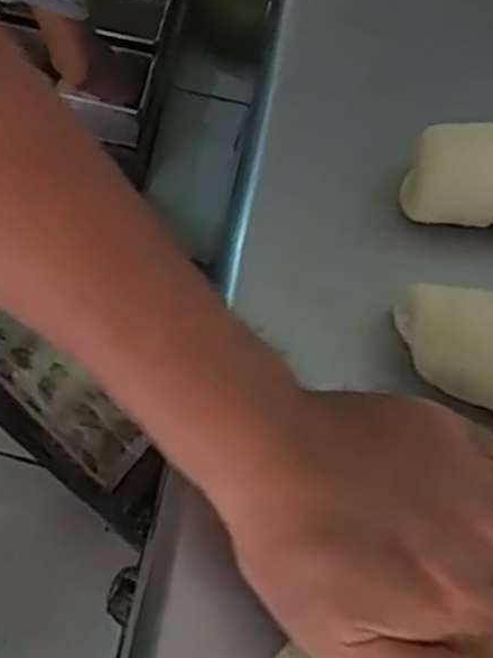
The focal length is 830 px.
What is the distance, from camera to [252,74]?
5.604ft

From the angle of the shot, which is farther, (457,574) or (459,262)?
(459,262)

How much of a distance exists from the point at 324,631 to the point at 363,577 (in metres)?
0.022

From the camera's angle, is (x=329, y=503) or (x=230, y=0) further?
(x=230, y=0)

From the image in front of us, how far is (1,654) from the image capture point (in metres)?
1.182

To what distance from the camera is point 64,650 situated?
1194 mm

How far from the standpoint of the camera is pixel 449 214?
0.449 meters

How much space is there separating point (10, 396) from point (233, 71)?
0.860 m

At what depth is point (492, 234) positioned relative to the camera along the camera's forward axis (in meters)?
0.458

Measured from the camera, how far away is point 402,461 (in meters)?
0.327

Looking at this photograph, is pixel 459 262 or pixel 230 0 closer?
pixel 459 262

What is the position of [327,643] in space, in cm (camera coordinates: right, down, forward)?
(2.6, 10.3, 30.6)

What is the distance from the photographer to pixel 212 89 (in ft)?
5.779

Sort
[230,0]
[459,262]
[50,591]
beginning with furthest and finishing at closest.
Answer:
[230,0]
[50,591]
[459,262]

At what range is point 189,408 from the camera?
0.306 metres

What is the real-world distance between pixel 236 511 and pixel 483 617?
8.9cm

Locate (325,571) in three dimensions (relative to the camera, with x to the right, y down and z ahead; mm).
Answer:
(25, 80, 303)

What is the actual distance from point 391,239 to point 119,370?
20.6cm

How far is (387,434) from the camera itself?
333mm

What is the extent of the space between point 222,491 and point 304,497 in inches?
1.17

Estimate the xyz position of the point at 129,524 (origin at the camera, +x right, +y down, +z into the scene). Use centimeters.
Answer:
(-16.7, 26.6, 121.1)

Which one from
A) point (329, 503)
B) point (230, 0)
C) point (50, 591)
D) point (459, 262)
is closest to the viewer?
point (329, 503)

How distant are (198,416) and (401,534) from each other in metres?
0.080
